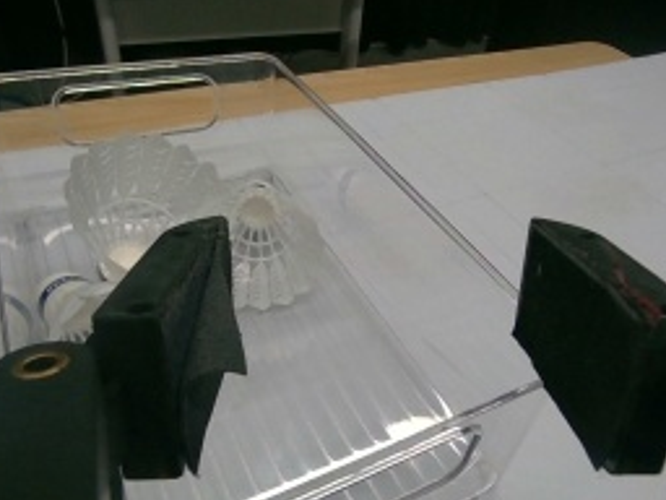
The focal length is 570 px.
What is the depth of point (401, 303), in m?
0.280
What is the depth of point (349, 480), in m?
0.149
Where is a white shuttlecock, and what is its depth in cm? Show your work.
Position in the image: (274, 235)
Edge pixels: (266, 182), (279, 304)
Apparent size = √((279 − 266)² + (304 − 182)²) = 123 px
Actual size ≈ 6.8 cm
Distance from the camera = focal length × actual size ÷ apparent size = 570 × 6.8 ÷ 123 = 31.5 cm
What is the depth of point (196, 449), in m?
0.087
